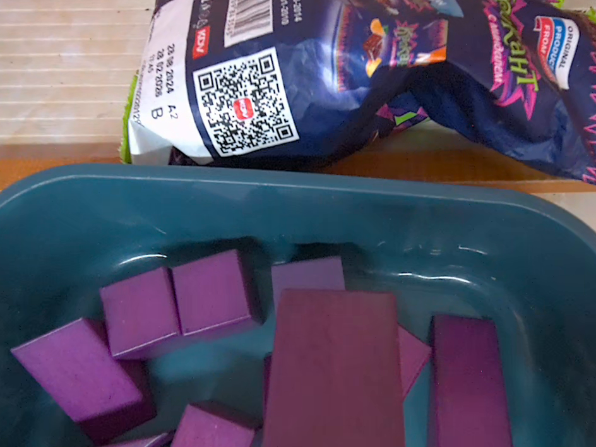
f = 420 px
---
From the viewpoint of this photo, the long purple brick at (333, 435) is 85 mm away.
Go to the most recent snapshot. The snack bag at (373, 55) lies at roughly 144 mm from the camera.
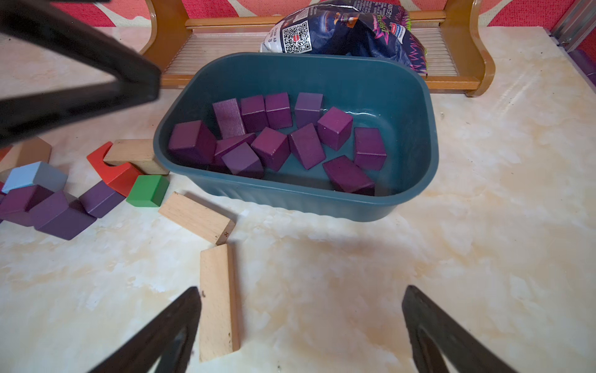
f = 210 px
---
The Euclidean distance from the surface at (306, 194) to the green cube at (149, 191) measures 183 mm.
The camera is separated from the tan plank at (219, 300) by 166 mm.
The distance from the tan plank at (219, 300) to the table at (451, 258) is 198 mm.
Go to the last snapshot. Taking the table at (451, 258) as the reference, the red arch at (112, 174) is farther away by 40 mm.
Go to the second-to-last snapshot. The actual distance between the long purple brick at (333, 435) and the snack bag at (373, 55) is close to 112 mm.
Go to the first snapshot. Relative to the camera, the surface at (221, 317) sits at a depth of 177 mm.
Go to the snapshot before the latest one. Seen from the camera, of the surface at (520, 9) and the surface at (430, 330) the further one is the surface at (430, 330).
